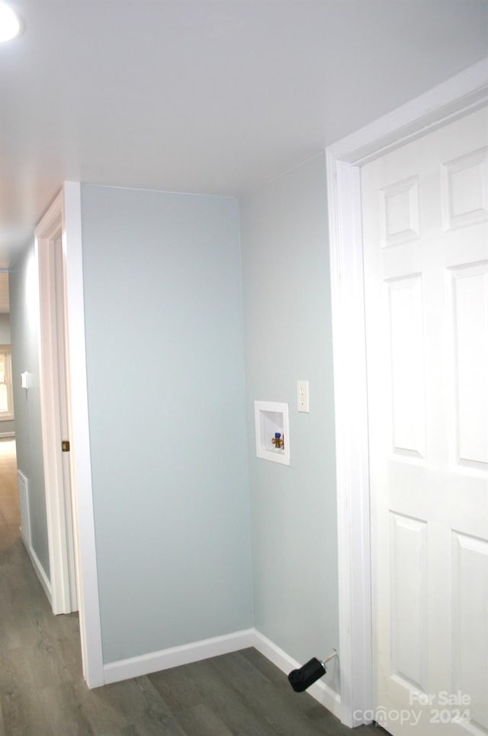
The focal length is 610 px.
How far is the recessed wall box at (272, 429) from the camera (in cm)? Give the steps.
Edge pixels: (271, 401), (273, 462)
Actual size ≈ 27.9 cm
Apparent size = √((273 - 271)² + (462 - 401)²) = 61 px
Depth = focal length · actual size / apparent size = 610 · 27.9 / 61 = 279.0 cm
